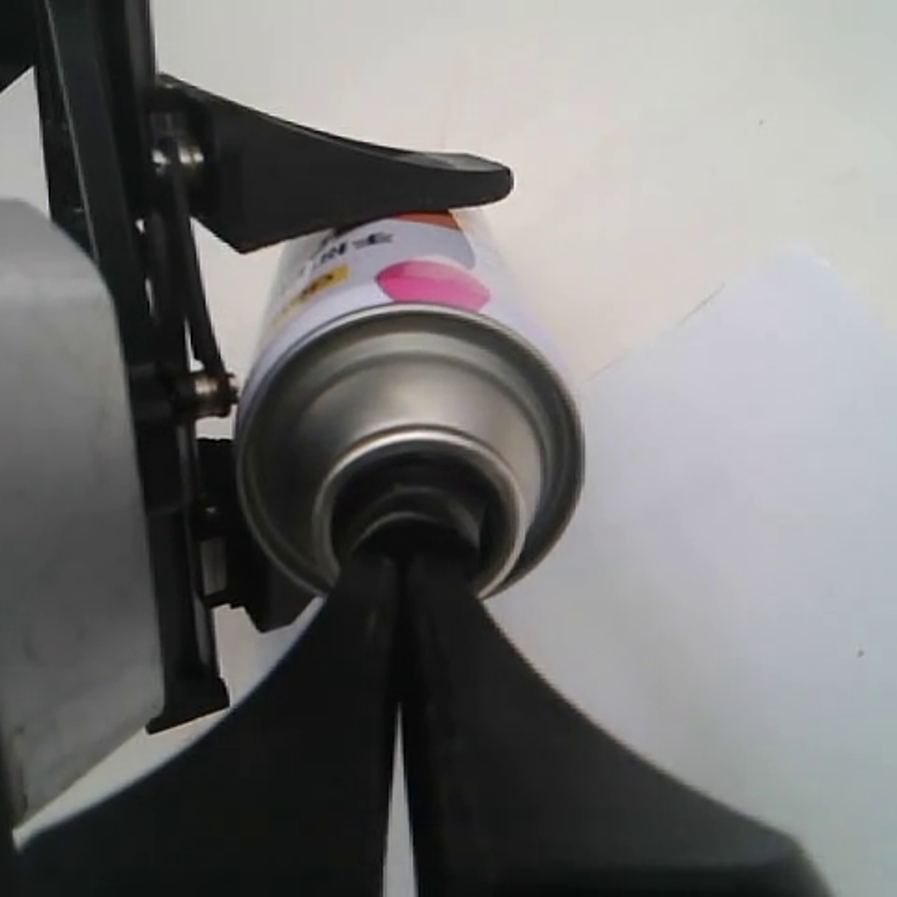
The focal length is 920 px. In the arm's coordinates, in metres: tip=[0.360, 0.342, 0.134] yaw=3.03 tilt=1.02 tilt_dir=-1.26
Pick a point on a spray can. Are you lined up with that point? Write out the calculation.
Spray can: pixel (427, 384)
Going straight down, the gripper lands at: (709, 810)
Gap right in the image ≈ 0.007 m, after correcting for the viewing angle (in raw pixels, the point is left of the landing spot)
Gap up in the image ≈ 0.040 m
Image right, in the arm's axes = (cos(yaw), sin(yaw)) = (cos(3.03), sin(3.03)) = (-0.994, 0.111)
Image up, in the arm's axes = (-sin(yaw), cos(yaw)) = (-0.111, -0.994)
Move = gap right × image right + gap up × image up = 0.007 × (-0.994, 0.111) + 0.040 × (-0.111, -0.994) = (-0.011, -0.039) m
Target = tip + move = (0.360, 0.342) + (-0.011, -0.039) = (0.349, 0.303) m
Length of the move = √((-0.011)² + (-0.039)²) = 0.041 m
Lined up (within 0.02 m)? 0.041 ≥ 0.02, so no
